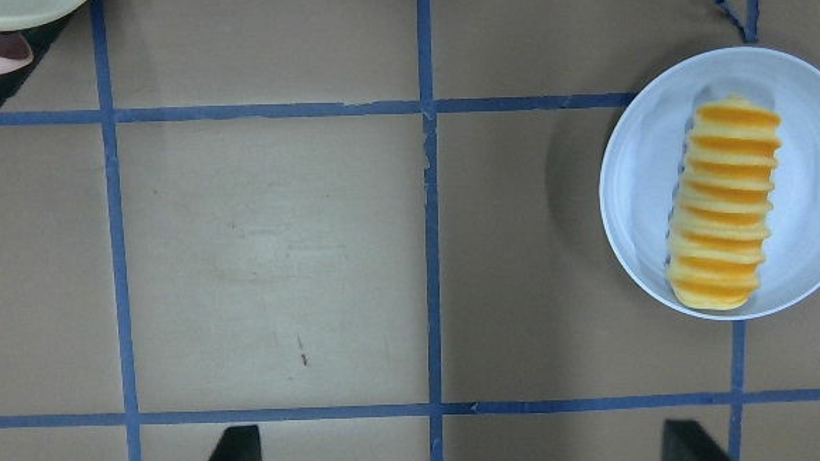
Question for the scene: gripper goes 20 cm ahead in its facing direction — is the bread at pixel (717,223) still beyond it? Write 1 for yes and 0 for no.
1
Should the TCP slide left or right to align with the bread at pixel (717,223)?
Right
